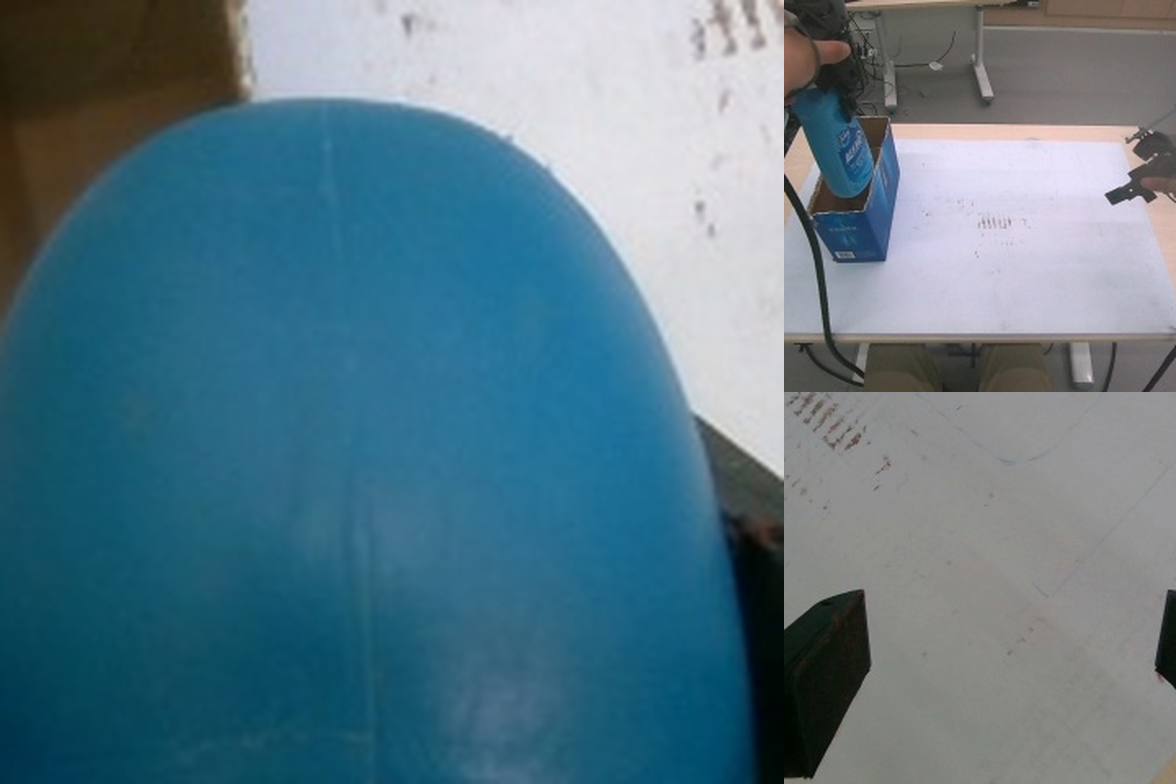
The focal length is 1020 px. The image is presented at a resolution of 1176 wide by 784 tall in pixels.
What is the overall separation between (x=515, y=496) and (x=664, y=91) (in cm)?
39.2

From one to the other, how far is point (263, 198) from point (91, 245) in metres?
0.015

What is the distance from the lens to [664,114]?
432 millimetres

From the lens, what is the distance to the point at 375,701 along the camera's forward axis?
0.063m

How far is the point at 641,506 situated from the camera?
0.253 feet

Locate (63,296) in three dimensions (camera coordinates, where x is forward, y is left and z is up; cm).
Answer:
(7.8, 2.6, 0.8)

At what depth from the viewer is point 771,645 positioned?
0.275ft

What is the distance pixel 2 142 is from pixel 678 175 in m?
0.270

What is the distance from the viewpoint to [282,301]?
7.4 centimetres

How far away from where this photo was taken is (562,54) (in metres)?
0.421

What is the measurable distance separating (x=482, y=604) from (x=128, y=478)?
0.025 m

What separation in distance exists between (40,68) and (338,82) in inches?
4.75

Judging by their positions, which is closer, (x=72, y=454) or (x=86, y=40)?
(x=72, y=454)

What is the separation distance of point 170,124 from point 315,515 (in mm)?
365

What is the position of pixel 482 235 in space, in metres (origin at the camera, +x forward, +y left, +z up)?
(0.082, -0.007, 0.012)

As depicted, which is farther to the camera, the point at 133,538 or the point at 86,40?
the point at 86,40

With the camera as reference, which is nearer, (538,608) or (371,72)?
(538,608)

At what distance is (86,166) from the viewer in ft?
1.311

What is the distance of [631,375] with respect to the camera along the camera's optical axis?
0.273ft

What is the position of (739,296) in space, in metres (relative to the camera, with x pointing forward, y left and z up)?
(0.451, -0.138, 0.039)

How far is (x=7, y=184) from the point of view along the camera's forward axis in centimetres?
36.0
